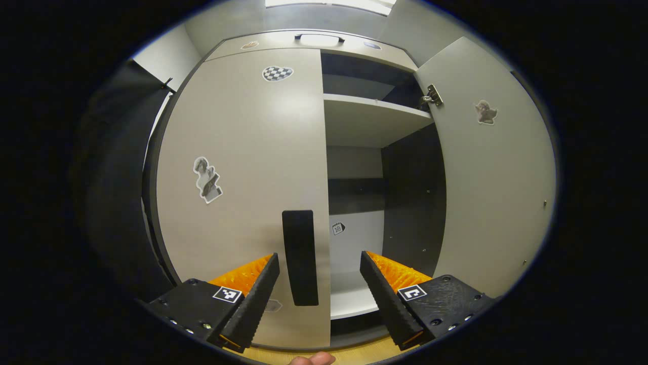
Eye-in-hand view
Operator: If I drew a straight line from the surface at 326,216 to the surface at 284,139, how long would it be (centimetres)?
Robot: 10.3 centimetres
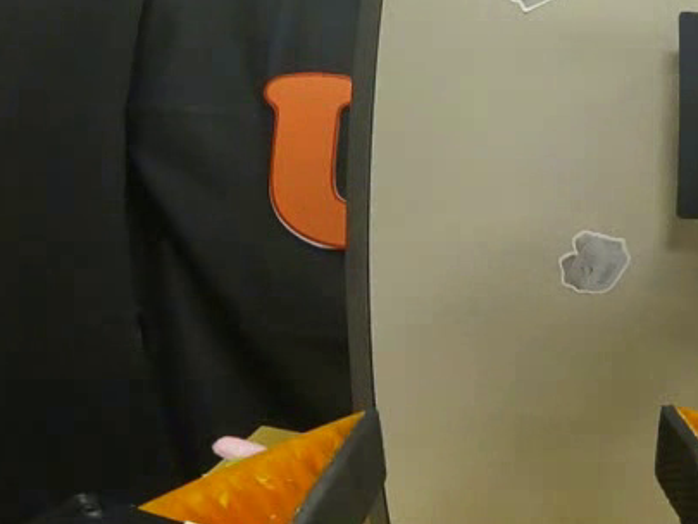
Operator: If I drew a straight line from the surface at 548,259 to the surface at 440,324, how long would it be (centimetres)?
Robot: 8.5 centimetres
